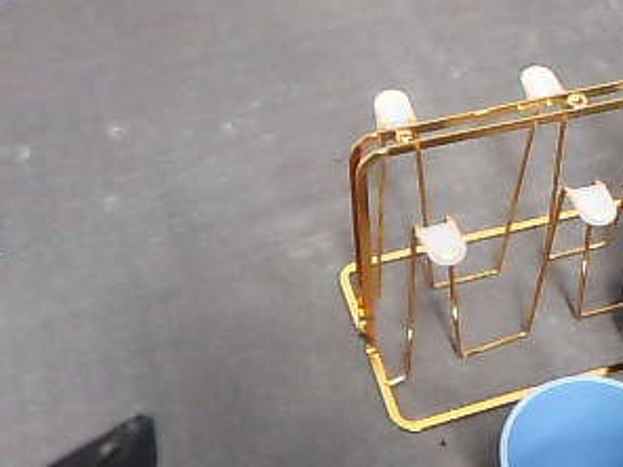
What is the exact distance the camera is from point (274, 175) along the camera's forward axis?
0.688 m

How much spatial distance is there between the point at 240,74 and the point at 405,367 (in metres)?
0.299

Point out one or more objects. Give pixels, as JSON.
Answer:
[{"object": "rack", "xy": [438, 272]}]

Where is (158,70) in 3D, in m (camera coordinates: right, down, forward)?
(-0.117, -0.127, 0.770)

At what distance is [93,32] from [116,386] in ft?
1.119

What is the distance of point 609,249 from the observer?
621 mm

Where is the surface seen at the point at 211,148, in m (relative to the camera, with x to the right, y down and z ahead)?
(-0.072, -0.062, 0.710)

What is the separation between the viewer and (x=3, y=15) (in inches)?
32.54

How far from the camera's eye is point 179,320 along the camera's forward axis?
610 millimetres

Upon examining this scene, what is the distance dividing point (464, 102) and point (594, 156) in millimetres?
110

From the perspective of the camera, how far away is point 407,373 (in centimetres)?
56.8

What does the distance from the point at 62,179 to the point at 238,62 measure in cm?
16.8

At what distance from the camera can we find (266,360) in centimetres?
58.6

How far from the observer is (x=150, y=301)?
62.2 cm

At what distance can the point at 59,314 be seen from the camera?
62.1 centimetres

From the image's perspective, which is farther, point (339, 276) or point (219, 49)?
point (219, 49)

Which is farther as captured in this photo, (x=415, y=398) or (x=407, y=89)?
(x=407, y=89)

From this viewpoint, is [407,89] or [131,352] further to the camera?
[407,89]
